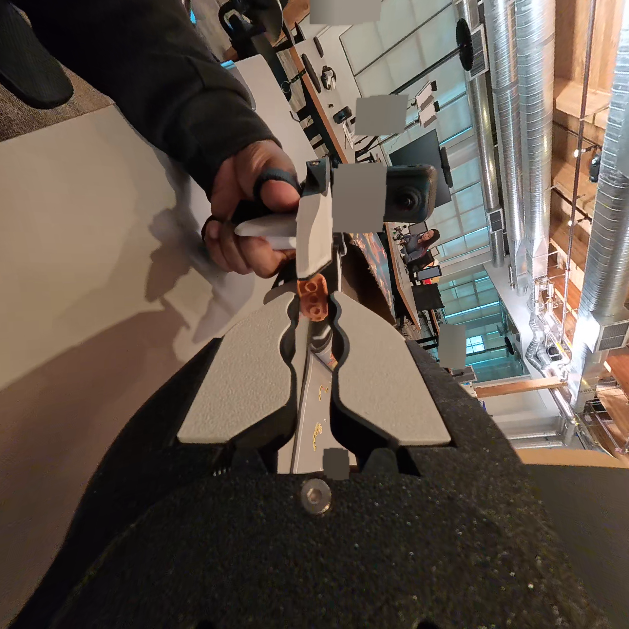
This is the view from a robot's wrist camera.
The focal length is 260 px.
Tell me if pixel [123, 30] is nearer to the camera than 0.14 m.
nope
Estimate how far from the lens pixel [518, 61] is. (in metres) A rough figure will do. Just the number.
3.47
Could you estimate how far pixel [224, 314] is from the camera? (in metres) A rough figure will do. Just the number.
0.25
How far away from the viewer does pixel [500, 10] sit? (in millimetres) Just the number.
3403
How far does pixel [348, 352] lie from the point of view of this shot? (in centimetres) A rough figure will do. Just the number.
9
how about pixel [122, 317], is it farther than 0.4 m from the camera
nope
